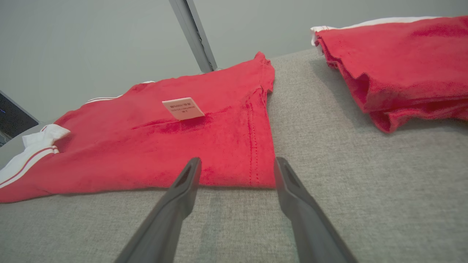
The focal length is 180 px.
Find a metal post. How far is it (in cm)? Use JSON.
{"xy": [193, 34], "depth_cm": 56.8}
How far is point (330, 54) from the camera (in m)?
0.164
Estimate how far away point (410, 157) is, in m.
0.108
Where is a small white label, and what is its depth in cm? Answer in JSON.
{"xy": [182, 108], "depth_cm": 16.9}
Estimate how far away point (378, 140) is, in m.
0.121
